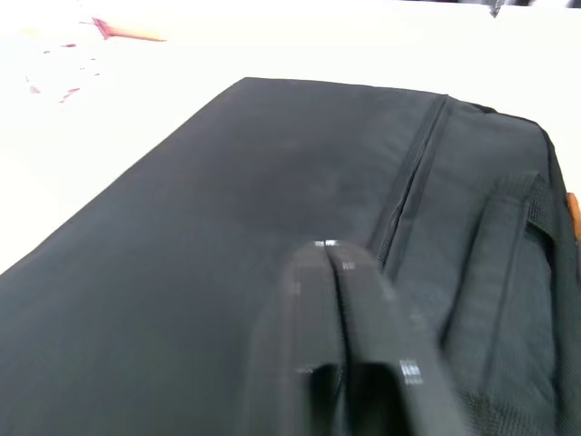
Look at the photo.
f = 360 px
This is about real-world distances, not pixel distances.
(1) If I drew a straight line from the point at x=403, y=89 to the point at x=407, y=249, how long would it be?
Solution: Somewhere around 17.8 centimetres.
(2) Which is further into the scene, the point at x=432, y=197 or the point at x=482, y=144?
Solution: The point at x=482, y=144 is deeper.
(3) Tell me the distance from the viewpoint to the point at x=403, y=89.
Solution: Maybe 30.5 centimetres.
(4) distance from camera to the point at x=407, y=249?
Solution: The camera is 18.5 centimetres from the point at x=407, y=249.
